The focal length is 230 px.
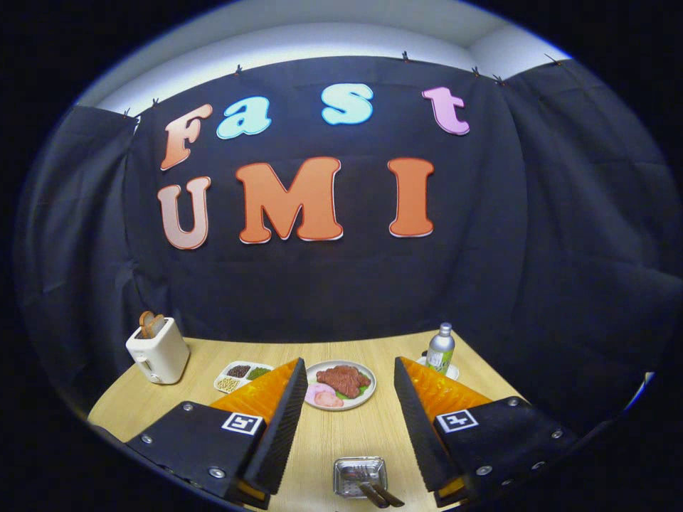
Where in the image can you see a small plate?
[358, 474]

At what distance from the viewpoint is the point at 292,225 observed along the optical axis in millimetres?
767

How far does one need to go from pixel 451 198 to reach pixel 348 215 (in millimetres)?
365

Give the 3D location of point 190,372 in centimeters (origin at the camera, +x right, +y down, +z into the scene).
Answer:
(-49.0, 41.5, 53.6)

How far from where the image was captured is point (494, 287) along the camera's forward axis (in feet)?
2.549

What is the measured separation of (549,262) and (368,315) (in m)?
0.735

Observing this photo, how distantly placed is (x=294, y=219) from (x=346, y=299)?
0.372 metres

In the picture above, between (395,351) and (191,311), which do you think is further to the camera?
(191,311)

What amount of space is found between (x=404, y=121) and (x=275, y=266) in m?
0.743

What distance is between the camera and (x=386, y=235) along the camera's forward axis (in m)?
0.769

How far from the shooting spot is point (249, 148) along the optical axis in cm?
70.3

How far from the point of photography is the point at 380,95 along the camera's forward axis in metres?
0.641

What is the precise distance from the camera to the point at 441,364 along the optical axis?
0.467 m

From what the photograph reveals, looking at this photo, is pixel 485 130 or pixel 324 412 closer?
pixel 324 412

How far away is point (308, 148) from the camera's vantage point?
0.702 meters

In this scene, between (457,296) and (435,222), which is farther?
(457,296)

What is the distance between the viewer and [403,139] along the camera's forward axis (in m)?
0.681

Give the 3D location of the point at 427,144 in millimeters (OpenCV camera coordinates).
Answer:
(289, -447, 679)
